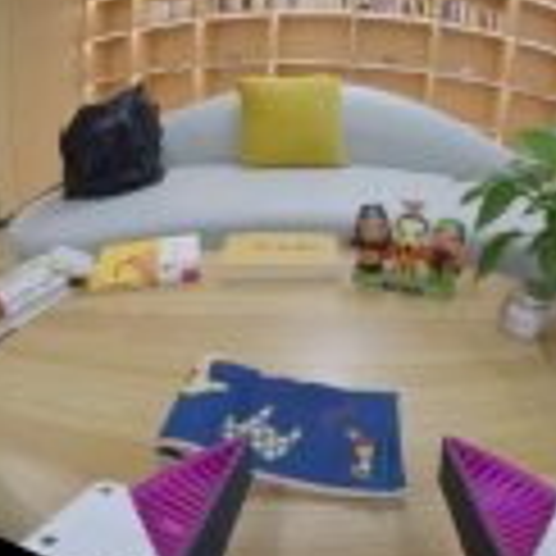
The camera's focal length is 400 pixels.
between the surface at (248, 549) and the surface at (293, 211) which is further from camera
The surface at (293, 211).
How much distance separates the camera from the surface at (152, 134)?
1262 millimeters.
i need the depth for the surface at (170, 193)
1230 millimeters.
